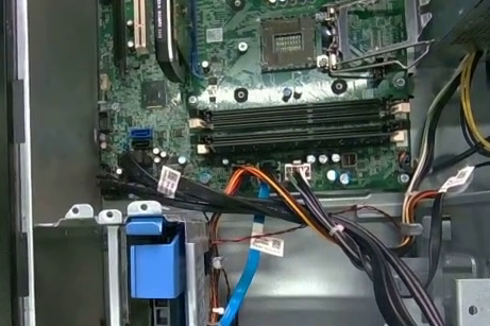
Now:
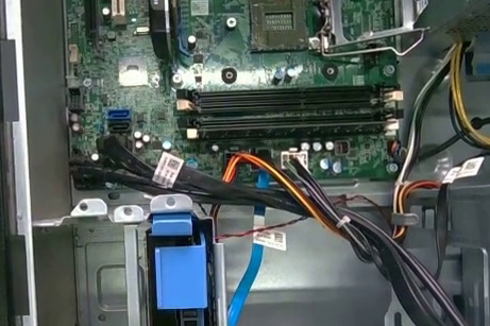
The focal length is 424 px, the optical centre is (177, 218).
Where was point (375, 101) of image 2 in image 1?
[383, 113]
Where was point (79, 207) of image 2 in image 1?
[71, 211]
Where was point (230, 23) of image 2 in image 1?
[241, 47]
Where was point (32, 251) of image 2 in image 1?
[32, 246]
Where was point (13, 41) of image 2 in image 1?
[22, 81]
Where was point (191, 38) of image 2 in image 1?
[204, 63]
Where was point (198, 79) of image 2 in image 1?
[212, 99]
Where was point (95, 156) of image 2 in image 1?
[119, 170]
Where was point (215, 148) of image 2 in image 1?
[225, 161]
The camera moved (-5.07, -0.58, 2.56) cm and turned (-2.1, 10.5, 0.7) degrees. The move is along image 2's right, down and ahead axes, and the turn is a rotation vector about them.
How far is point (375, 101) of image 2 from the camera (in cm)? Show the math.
In image 1: (383, 113)
Lens distortion: small
Corrected for the turn = (383, 113) rotated by (2.1, -10.5, -0.7) degrees = (294, 102)
Disparity in x = 294 − 375 = -81 px
Pixels from centre = 294 − 177 = 117 px
Depth = (focal length × move right − pixels from centre × move ahead) ÷ disparity = (424 × (-5.07) − 117 × 2.56) ÷ (-81) = (-2149.68 − 299.52) ÷ (-81) = -2449.2 ÷ (-81) = 30.2 cm
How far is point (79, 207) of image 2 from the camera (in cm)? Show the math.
In image 1: (71, 211)
Lens distortion: small
Corrected for the turn = (71, 211) rotated by (2.1, -10.5, -0.7) degrees = (-17, 196)
Disparity in x = -17 − 79 = -96 px
Pixels from centre = -17 − 177 = -194 px
Depth = (focal length × move right − pixels from centre × move ahead) ÷ disparity = (424 × (-5.07) − (-194) × 2.56) ÷ (-96) = (-2149.68 − (-496.64)) ÷ (-96) = -1653.04 ÷ (-96) = 17.2 cm
